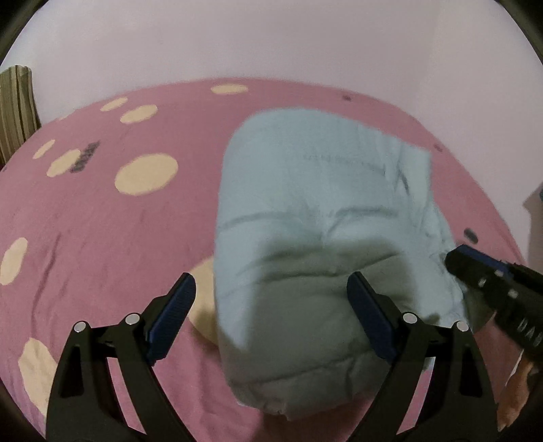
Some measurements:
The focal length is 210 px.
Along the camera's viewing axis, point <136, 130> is 33 centimeters out.
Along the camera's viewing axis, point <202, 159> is 28 centimeters out.
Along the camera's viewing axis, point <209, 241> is 20 centimeters out.
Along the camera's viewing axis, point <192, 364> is 12 centimeters out.
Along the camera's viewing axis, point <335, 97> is 55 centimeters out.
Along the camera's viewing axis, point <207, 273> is 17 centimeters out.
